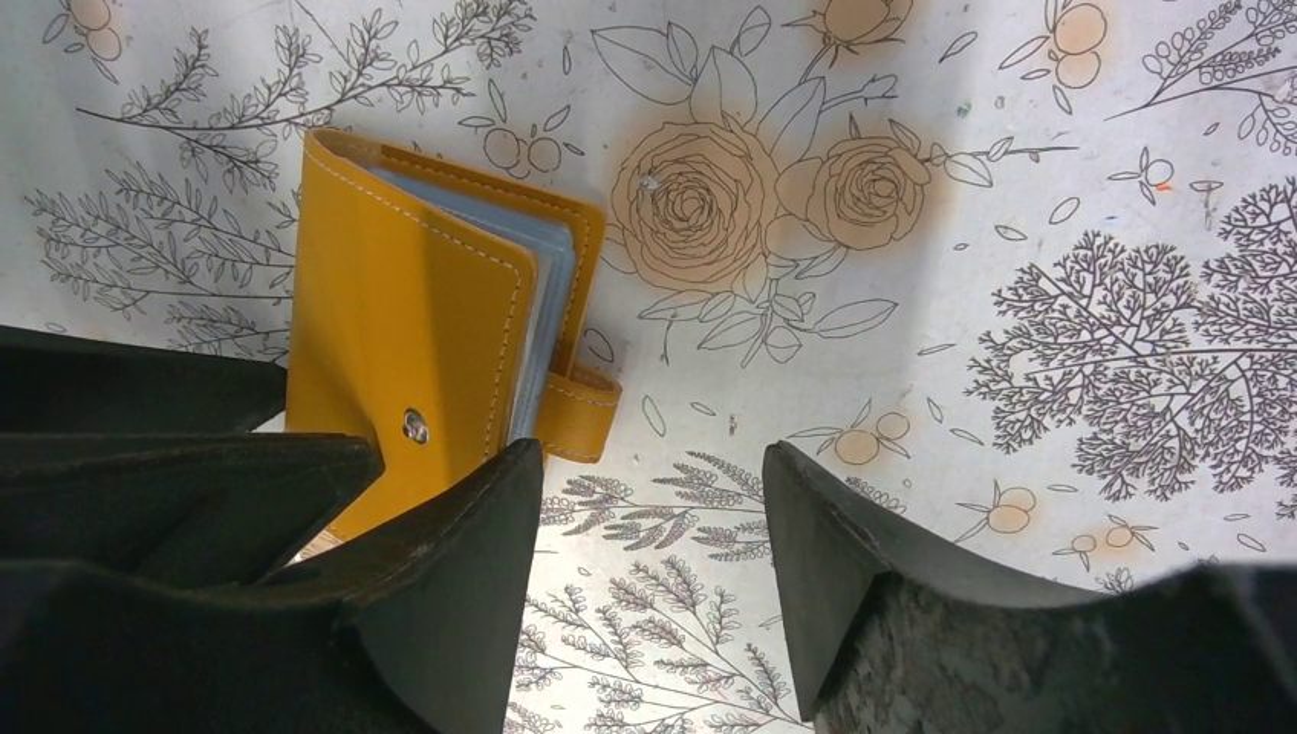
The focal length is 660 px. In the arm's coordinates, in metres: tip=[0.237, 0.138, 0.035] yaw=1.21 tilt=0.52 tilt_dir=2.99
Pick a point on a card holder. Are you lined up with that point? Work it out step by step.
Card holder: pixel (447, 256)
Spot straight below the gripper: (667, 399)
Error right in the image ≈ -0.038 m
Error up in the image ≈ 0.047 m
Image right, in the arm's axes = (cos(yaw), sin(yaw)) = (cos(1.21), sin(1.21)) = (0.353, 0.936)
Image up, in the arm's axes = (-sin(yaw), cos(yaw)) = (-0.936, 0.353)
Move = error right · image right + error up · image up = -0.038 · (0.353, 0.936) + 0.047 · (-0.936, 0.353) = (-0.057, -0.019) m
Target = tip + move = (0.237, 0.138) + (-0.057, -0.019) = (0.180, 0.119) m
Length of the move = √((-0.057)² + (-0.019)²) = 0.060 m
Lined up (within 0.02 m)? 0.060 ≥ 0.02, so no
